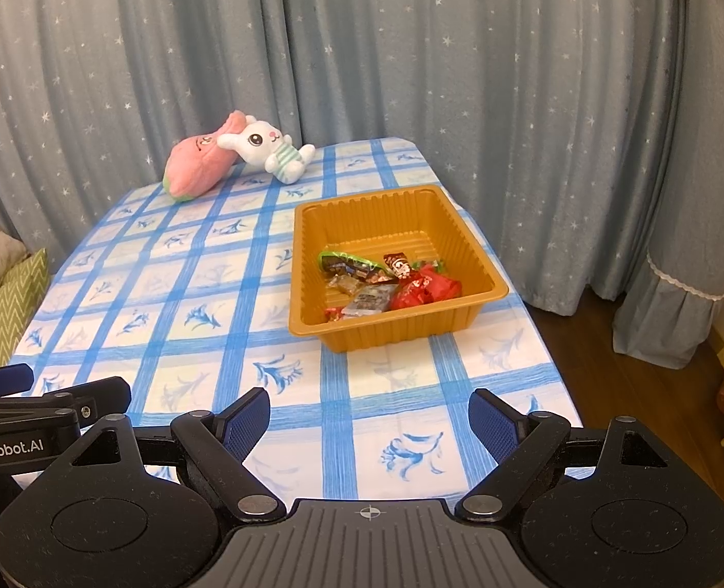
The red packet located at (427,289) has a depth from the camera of 17.4 in.
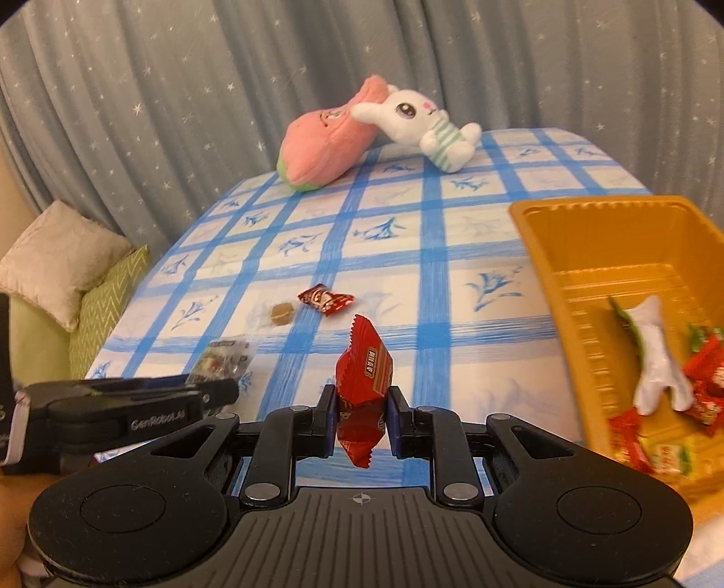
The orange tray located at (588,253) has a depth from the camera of 10.3 in.
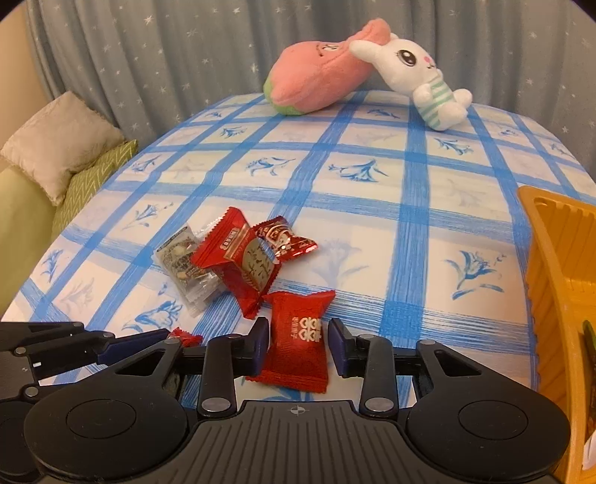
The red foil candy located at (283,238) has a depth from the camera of 8.6 in.
